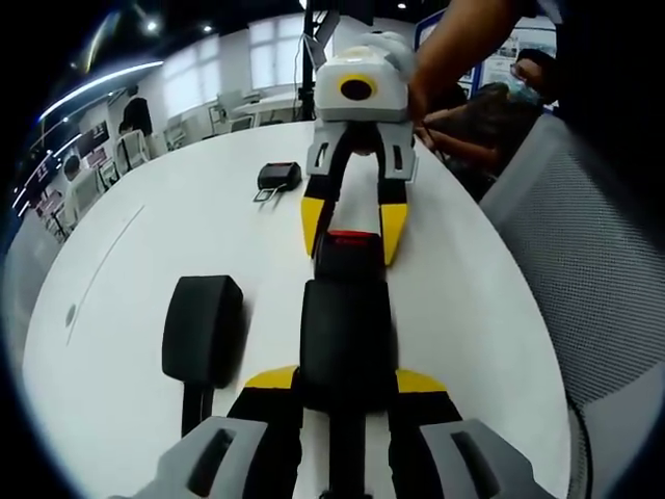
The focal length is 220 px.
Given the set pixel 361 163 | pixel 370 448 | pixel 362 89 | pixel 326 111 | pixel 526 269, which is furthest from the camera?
pixel 361 163

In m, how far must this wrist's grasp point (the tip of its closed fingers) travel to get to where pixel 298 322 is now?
0.05

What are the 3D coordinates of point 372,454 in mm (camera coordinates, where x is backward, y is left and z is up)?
(-90, -17, -107)

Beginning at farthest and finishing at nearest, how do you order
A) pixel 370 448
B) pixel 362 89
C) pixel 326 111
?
pixel 326 111 → pixel 362 89 → pixel 370 448

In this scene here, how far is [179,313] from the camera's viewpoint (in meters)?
0.12

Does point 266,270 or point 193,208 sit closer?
point 266,270

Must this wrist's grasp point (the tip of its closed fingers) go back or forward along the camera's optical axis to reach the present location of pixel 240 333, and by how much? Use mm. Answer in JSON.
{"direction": "forward", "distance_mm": 24}

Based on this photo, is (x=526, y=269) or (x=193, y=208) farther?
(x=193, y=208)

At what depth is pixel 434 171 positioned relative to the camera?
31.9 centimetres

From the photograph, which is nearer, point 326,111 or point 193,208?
point 326,111

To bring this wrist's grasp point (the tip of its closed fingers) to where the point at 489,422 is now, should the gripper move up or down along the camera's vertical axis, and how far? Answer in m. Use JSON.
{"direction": "down", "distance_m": 0.045}

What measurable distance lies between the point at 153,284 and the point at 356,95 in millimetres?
261

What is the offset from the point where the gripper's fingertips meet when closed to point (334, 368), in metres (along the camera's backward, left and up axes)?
(0.019, 0.007, 0.010)

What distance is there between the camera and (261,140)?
442 millimetres

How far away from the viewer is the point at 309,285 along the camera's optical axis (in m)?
0.13

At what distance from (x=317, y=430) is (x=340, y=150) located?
21.7cm

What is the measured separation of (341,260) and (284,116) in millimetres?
2599

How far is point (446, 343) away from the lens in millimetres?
135

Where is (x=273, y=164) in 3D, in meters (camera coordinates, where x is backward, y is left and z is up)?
(-0.258, 0.091, 0.134)

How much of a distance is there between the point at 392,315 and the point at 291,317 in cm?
7.2

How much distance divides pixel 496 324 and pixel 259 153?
0.47 meters

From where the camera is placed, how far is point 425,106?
17.4 centimetres

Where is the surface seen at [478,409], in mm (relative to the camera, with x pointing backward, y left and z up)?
(-101, -89, -94)

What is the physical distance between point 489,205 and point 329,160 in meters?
0.23

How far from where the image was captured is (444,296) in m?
0.16

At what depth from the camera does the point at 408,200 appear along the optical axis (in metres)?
0.25

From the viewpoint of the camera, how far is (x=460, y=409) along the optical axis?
10.3 cm
